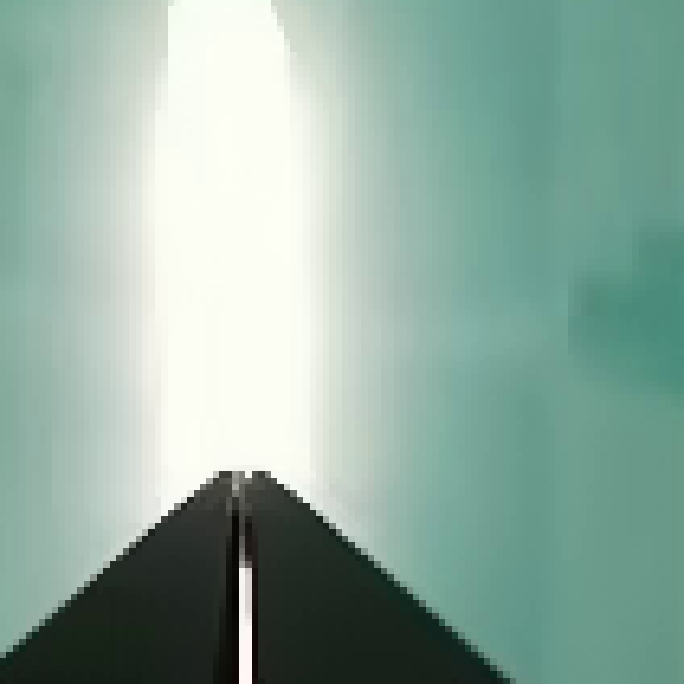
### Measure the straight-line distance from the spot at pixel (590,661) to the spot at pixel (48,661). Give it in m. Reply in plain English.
The distance of the spot at pixel (590,661) from the spot at pixel (48,661) is about 0.244 metres.

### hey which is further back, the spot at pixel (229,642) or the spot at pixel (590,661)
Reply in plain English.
Measured from the camera, the farther of the spot at pixel (229,642) and the spot at pixel (590,661) is the spot at pixel (590,661).

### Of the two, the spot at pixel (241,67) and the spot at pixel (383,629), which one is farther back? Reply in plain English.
Out of the spot at pixel (241,67) and the spot at pixel (383,629), the one further from the camera is the spot at pixel (241,67).

